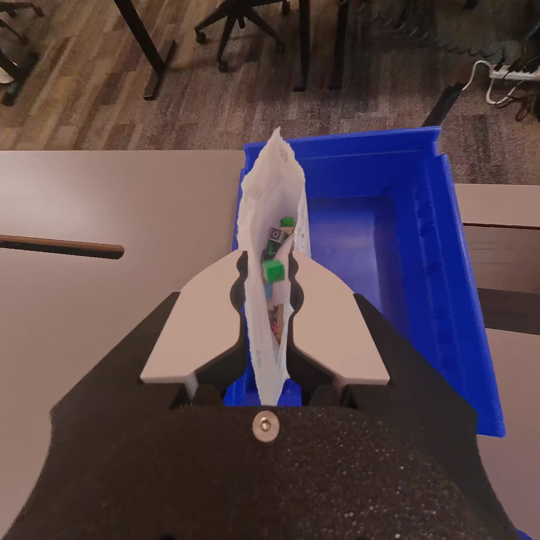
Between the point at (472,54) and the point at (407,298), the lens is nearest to the point at (407,298).
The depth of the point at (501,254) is 286 millimetres.
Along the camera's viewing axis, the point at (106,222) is 321 millimetres out.
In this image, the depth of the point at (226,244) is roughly 288 millimetres.
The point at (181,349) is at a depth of 69 millimetres.
